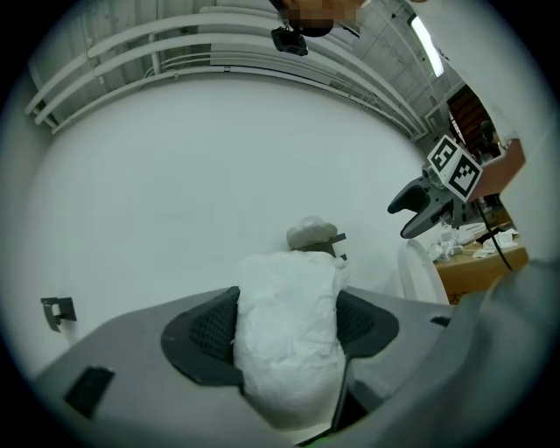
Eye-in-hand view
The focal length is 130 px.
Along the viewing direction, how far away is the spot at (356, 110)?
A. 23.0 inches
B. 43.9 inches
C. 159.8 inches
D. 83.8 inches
B. 43.9 inches
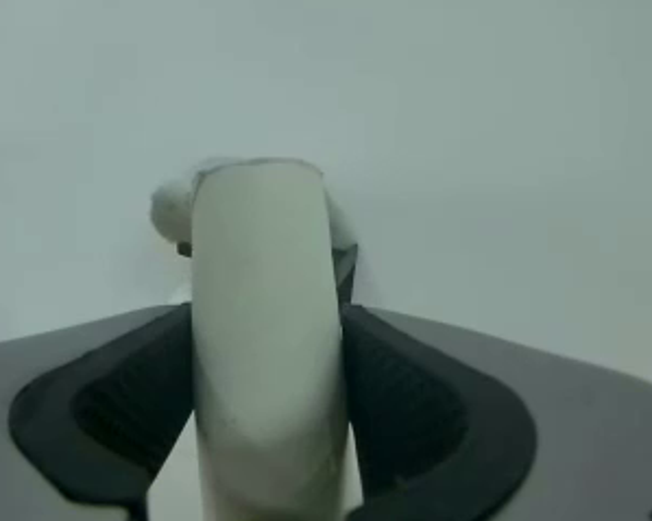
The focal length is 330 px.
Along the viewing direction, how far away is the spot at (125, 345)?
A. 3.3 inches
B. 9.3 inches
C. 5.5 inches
A. 3.3 inches
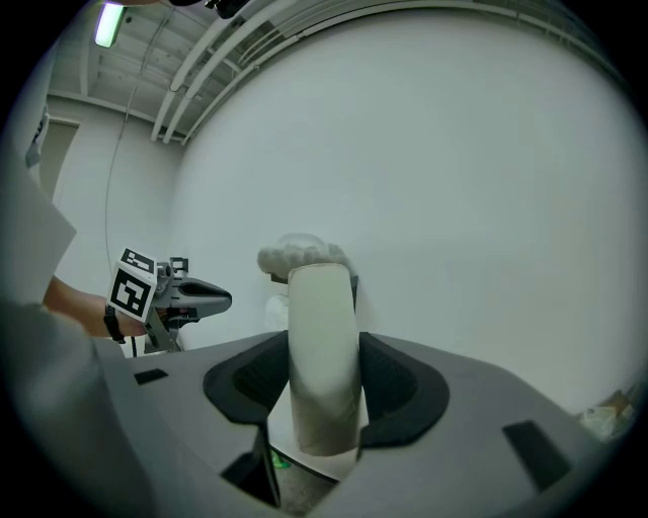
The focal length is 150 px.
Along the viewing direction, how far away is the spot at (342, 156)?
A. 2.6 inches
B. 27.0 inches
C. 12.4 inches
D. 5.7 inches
C. 12.4 inches
